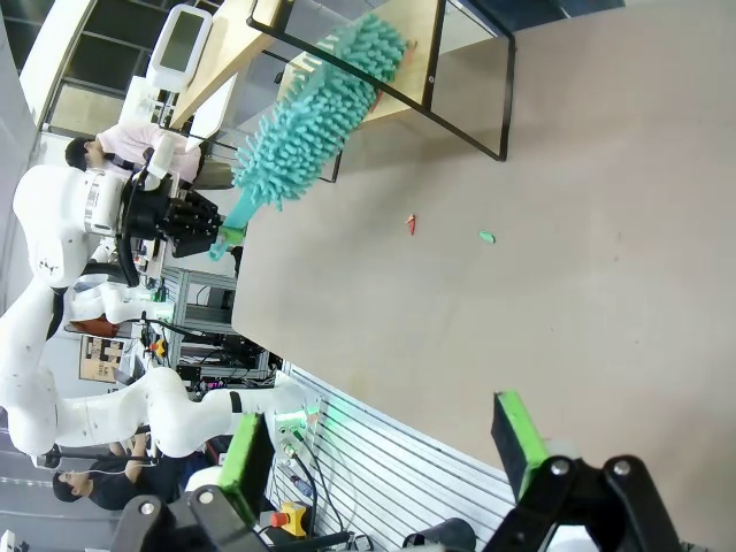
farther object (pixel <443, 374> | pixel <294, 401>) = pixel <294, 401>
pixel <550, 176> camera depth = 452 mm
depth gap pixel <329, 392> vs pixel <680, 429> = 662 mm
